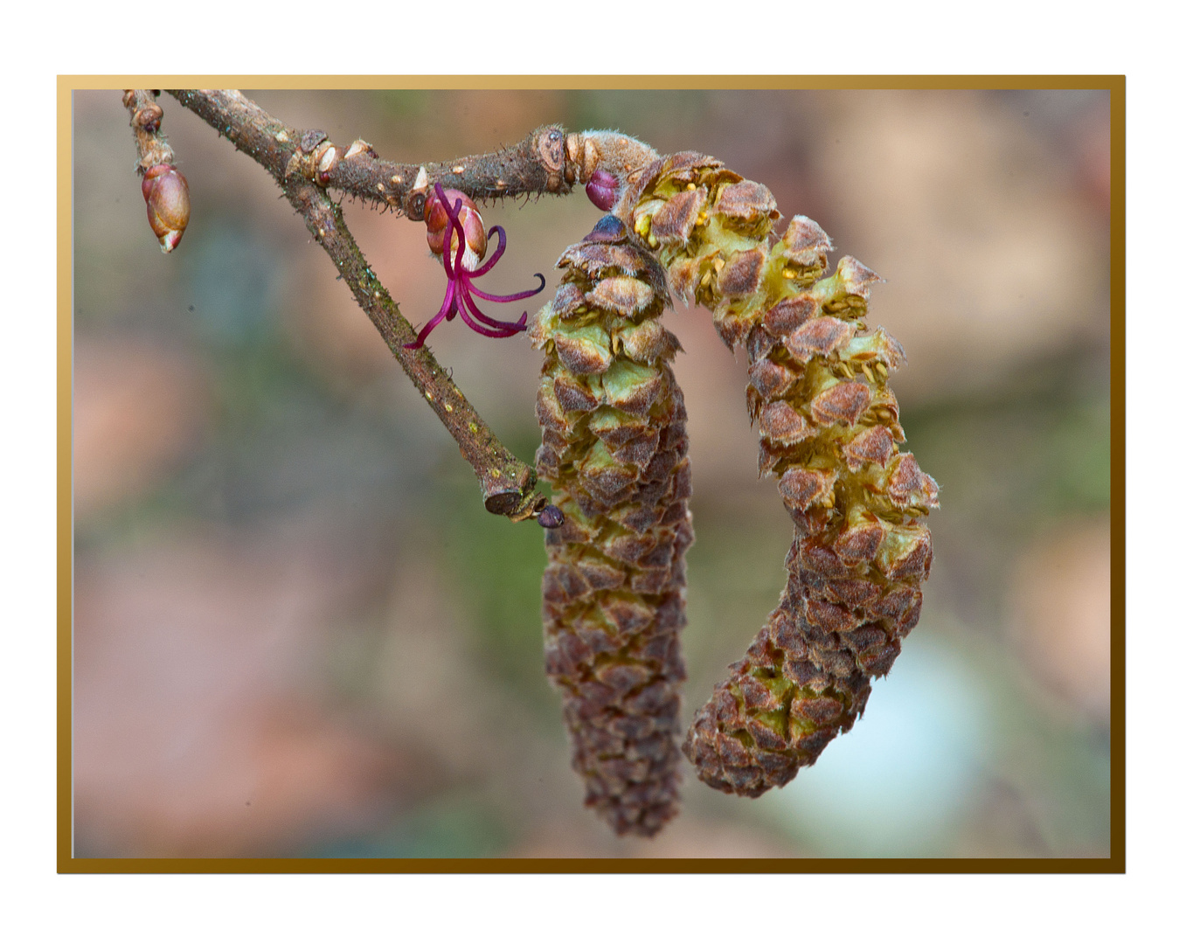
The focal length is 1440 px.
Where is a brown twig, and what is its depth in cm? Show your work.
Position in the image: (333, 235)
Endpoints: (230, 93), (547, 519)
Span in pixels = √((547 - 230)² + (519 - 93)²) = 531 px
Actual span ≈ 3.5 cm
Distance = focal length × actual span / span in pixels = 1440 × 3.5 / 531 = 9.5 cm
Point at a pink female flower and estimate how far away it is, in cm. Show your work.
Position in the image: (464, 262)
Endpoints: (439, 183), (488, 337)
Span in pixels = √((488 - 439)² + (337 - 183)²) = 162 px
Actual span ≈ 1.0 cm
Distance = focal length × actual span / span in pixels = 1440 × 1.0 / 162 = 8.9 cm
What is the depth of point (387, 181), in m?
0.097
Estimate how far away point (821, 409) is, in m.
0.084
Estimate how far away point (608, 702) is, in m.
0.107
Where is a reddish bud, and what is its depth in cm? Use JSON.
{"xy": [166, 204], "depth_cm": 9.7}
